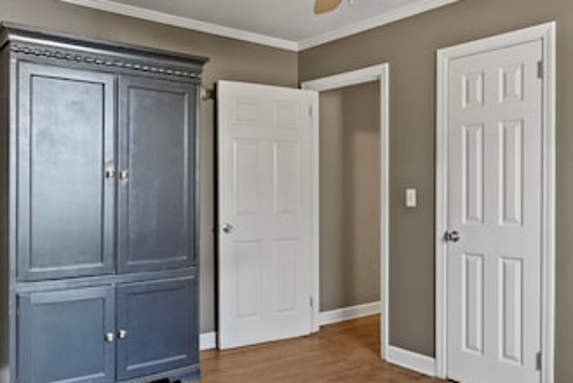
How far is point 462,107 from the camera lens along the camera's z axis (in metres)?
3.56

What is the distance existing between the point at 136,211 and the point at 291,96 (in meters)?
1.82

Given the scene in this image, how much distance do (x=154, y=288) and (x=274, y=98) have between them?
6.15ft

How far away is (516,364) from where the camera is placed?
3.29m

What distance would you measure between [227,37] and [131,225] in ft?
6.28

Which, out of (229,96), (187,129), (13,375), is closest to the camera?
(13,375)

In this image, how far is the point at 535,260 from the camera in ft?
10.5

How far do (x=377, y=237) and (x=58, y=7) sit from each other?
3404 millimetres

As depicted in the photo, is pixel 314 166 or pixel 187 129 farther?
pixel 314 166

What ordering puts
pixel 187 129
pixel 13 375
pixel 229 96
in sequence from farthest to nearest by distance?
pixel 229 96 > pixel 187 129 > pixel 13 375

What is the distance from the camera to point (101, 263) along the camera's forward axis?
330cm

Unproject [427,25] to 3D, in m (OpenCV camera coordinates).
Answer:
(0.94, -1.11, 3.81)

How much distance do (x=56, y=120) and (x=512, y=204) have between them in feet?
8.50

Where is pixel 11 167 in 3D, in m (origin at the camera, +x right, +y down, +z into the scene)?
(-1.43, -0.12, 3.04)

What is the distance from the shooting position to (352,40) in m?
4.44

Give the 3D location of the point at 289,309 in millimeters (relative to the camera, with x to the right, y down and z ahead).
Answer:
(30, 956, 4754)

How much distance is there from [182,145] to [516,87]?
2.01 m

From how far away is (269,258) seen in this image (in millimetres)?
4644

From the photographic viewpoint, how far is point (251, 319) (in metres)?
4.57

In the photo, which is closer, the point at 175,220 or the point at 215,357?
the point at 175,220

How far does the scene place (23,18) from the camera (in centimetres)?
362

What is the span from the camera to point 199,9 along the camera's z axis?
4.05 meters
